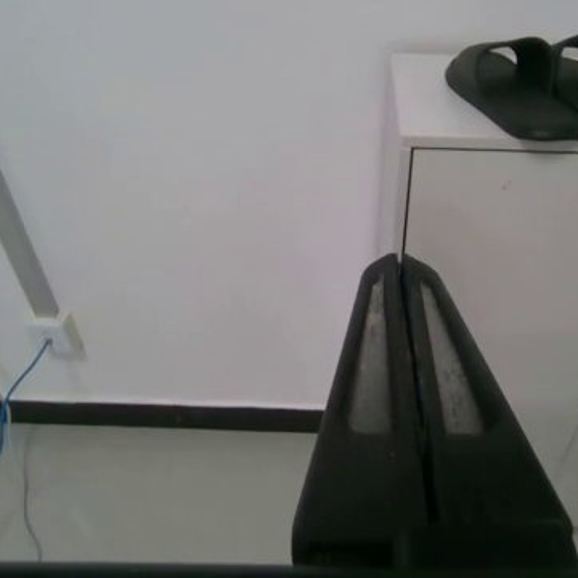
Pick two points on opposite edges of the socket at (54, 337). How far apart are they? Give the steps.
Physical size ≈ 6.5 cm
Endpoints: (34, 342), (78, 332)
Size in pixels = √((78 - 34)² + (342 - 332)²) = 45 px
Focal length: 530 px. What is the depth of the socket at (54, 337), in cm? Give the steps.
Distance = focal length · physical size / size in pixels = 530 · 6.5 / 45 = 76.6 cm
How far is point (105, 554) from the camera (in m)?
0.75
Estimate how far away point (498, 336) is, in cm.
48.1
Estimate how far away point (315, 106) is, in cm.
58.2
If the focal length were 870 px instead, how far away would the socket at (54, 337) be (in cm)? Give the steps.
Distance = focal length · physical size / size in pixels = 870 · 6.5 / 45 = 125.7 cm
